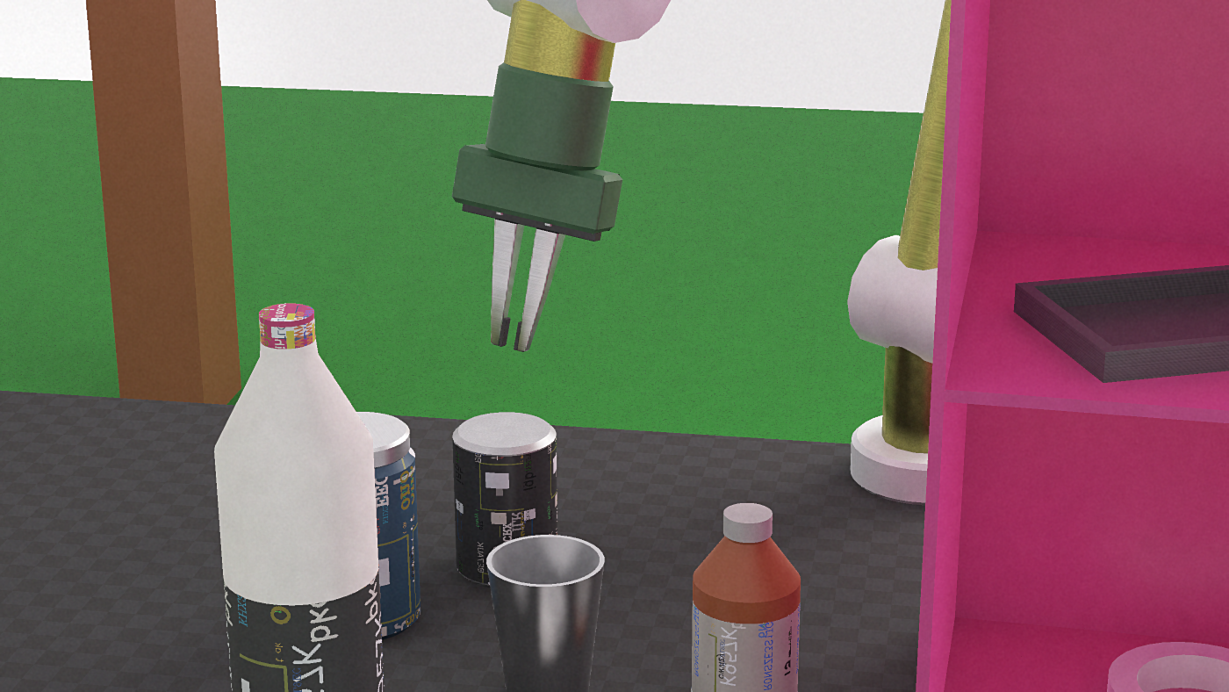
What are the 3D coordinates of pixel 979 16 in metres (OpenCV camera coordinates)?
(0.206, -0.186, 1.237)

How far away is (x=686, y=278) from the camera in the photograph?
4566 millimetres

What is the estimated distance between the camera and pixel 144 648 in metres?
1.491

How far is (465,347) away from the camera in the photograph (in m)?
4.186

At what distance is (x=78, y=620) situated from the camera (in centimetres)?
153.0

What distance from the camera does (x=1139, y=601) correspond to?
148.3 centimetres

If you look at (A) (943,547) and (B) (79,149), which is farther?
(B) (79,149)

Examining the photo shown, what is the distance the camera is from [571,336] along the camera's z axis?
423.9 centimetres

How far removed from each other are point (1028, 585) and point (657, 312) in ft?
9.486

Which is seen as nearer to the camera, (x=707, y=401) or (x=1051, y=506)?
(x=1051, y=506)

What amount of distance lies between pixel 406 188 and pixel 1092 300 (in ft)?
13.187

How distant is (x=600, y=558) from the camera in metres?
1.396

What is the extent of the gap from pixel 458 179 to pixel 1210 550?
21.85 inches

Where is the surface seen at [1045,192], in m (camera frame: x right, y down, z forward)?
(0.275, -0.098, 1.401)

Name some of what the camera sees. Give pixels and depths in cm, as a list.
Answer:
- can (501, 486): 154.1 cm

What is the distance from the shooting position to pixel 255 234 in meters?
4.860

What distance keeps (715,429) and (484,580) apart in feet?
7.361

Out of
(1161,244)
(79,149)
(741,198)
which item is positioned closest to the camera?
(1161,244)
